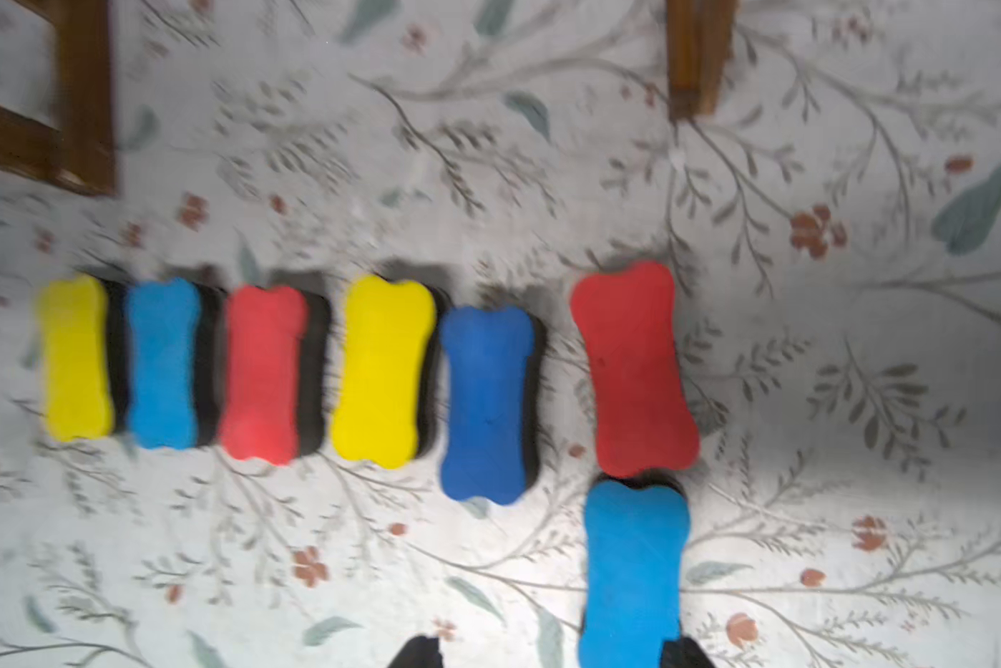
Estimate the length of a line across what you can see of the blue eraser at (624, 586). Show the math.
Physical size ≈ 3.3 cm
Endpoints: (588, 583), (678, 591)
Apparent size = sqrt((678 - 588)^2 + (591 - 583)^2) = 90 px
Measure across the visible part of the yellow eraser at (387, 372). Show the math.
Physical size ≈ 3.3 cm
Endpoints: (344, 366), (422, 377)
Apparent size = sqrt((422 - 344)^2 + (377 - 366)^2) = 79 px
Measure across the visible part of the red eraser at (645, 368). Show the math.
Physical size ≈ 3.1 cm
Endpoints: (592, 377), (677, 363)
Apparent size = sqrt((677 - 592)^2 + (377 - 363)^2) = 86 px
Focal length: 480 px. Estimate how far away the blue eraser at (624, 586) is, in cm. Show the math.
Distance from the camera = focal length * physical size / apparent size = 480 * 3.3 / 90 = 17.6 cm
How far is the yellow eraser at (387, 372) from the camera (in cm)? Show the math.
Distance from the camera = focal length * physical size / apparent size = 480 * 3.3 / 79 = 20.1 cm
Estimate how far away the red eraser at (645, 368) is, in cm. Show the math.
Distance from the camera = focal length * physical size / apparent size = 480 * 3.1 / 86 = 17.3 cm
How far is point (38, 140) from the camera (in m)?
0.222
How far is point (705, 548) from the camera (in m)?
0.189
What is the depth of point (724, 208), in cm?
18.7
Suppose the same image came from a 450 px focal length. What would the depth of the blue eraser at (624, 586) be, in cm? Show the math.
Distance from the camera = focal length * physical size / apparent size = 450 * 3.3 / 90 = 16.5 cm
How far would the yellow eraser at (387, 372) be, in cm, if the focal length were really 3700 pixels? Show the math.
Distance from the camera = focal length * physical size / apparent size = 3700 * 3.3 / 79 = 154.6 cm
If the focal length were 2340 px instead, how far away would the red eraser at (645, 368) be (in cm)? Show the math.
Distance from the camera = focal length * physical size / apparent size = 2340 * 3.1 / 86 = 84.3 cm
